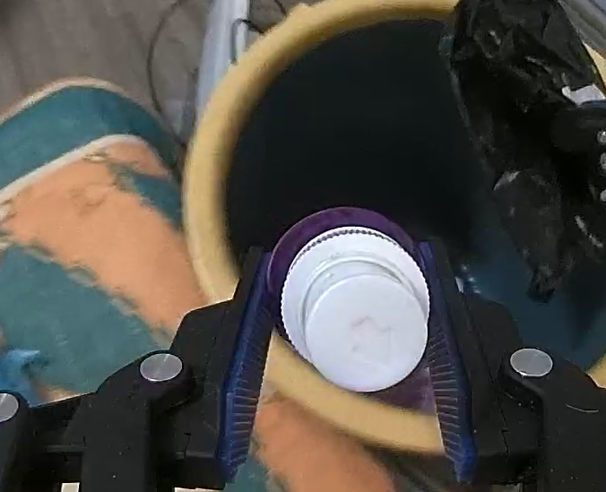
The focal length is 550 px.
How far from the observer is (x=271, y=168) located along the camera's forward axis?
328 millimetres

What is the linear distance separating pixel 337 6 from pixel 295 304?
24.3 centimetres

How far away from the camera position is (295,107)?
0.315m

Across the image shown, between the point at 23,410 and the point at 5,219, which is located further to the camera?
the point at 5,219

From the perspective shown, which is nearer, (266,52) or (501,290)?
(266,52)

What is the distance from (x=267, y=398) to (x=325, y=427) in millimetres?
29

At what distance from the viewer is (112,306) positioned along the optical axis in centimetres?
25.9

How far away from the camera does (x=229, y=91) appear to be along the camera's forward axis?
10.62 inches

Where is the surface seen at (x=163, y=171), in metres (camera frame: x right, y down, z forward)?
(-0.080, -0.041, 0.308)

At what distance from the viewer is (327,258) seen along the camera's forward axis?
0.326 feet

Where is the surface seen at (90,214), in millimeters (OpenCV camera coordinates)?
(-112, -13, 277)

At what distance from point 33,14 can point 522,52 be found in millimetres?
681

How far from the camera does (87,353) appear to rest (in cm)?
25.1

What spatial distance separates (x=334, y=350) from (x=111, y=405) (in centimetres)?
3.9

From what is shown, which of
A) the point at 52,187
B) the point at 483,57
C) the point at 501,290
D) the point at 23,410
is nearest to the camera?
the point at 23,410

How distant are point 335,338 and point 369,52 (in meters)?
0.260

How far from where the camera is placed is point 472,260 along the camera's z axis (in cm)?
48.0

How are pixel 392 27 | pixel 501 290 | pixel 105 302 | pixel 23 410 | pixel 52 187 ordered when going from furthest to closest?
pixel 501 290
pixel 392 27
pixel 52 187
pixel 105 302
pixel 23 410

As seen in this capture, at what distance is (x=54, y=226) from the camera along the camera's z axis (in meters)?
0.274

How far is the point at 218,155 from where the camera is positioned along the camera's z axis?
259 millimetres

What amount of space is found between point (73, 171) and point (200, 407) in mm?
244

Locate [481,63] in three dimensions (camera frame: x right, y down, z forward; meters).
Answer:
(0.075, -0.075, 0.212)

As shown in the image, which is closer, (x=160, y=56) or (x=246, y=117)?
(x=246, y=117)
